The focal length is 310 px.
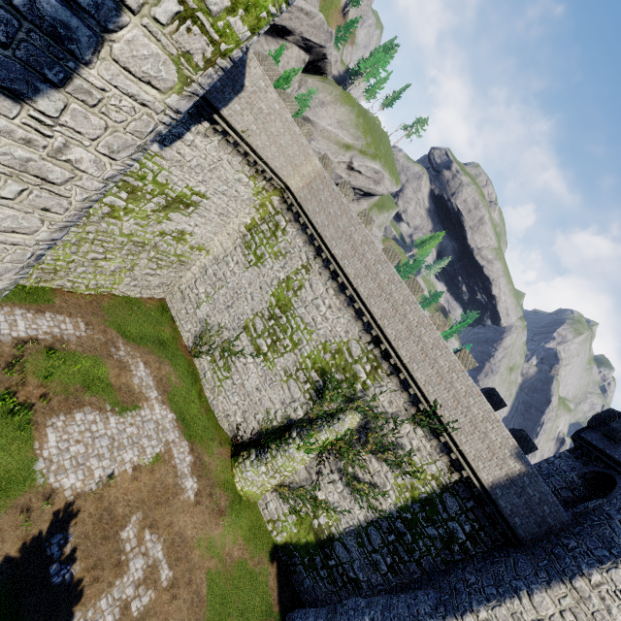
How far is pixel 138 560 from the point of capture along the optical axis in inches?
551

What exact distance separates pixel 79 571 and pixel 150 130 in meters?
16.1

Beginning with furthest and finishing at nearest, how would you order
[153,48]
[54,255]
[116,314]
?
[116,314] → [54,255] → [153,48]

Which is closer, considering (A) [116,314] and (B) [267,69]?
(B) [267,69]

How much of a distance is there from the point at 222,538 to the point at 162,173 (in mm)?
20407

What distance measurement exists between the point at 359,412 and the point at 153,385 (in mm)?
12801

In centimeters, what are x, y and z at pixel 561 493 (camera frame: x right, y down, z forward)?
(1488, 1085, 1842)

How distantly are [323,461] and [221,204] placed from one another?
1770cm

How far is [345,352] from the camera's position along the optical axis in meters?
19.9

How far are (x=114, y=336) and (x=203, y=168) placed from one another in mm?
11183

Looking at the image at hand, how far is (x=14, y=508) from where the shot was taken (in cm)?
1134

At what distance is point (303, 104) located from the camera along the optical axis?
2538cm

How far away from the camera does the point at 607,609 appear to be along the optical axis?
12562 mm

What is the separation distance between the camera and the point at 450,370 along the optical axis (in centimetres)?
1730

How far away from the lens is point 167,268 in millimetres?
22141

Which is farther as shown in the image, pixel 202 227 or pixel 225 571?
pixel 202 227

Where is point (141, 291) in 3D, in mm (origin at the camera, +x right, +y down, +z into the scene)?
(-12031, -1344, 22062)

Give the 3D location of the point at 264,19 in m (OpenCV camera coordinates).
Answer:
(-0.71, -4.48, 4.79)

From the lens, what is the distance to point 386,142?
66.1 m

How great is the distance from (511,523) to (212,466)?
55.5 feet

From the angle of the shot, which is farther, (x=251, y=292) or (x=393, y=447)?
(x=251, y=292)

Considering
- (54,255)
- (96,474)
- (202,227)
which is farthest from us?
(202,227)

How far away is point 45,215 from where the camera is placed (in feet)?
18.4
